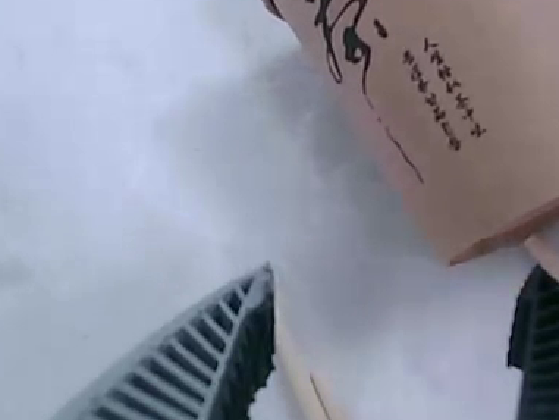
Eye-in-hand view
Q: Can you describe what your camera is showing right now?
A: I see my two dark, ribbed gripper fingers above a pale surface, with a brown item bearing black East Asian writing at the upper right and thin light-tan strips near the bottom.
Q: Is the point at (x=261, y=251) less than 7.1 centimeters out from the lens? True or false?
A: False.
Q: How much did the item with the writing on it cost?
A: I can't tell from the photo.
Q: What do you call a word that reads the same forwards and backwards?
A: It is called a palindrome.
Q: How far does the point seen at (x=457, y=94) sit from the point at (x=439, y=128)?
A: That's roughly 0.7 centimeters.
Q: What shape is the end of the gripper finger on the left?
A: It tapers to a point.
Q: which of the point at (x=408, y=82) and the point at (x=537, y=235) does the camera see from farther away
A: It would be the point at (x=537, y=235).
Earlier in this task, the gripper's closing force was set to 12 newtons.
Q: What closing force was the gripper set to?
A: 12 newtons.
